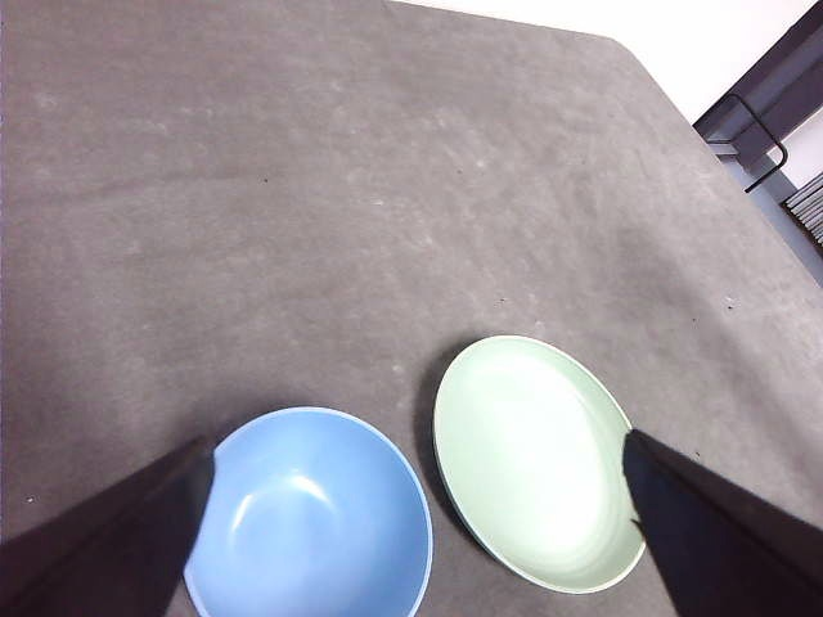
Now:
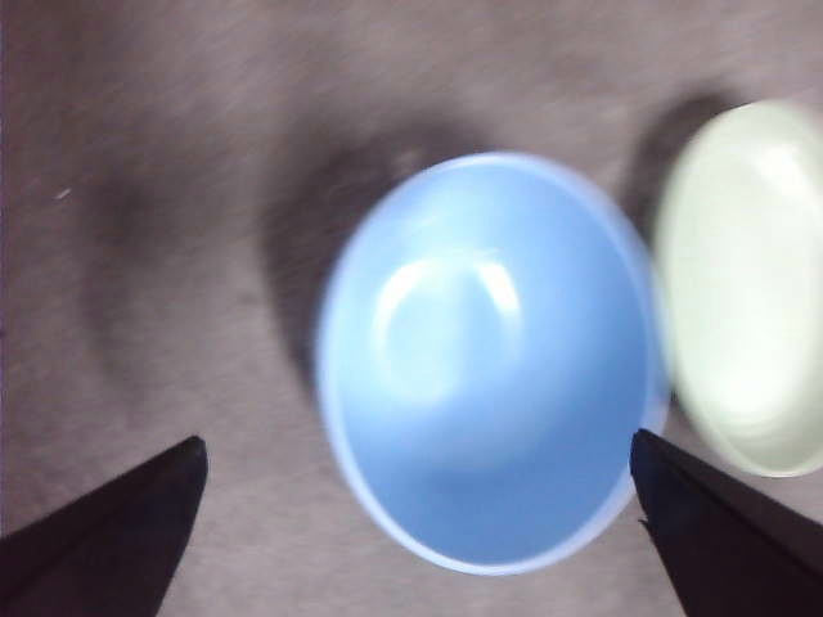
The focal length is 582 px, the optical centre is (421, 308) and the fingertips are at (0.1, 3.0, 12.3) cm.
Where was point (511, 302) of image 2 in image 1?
[329, 505]
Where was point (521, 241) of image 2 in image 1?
[327, 460]
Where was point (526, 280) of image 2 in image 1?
[337, 490]
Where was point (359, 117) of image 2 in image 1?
[217, 412]
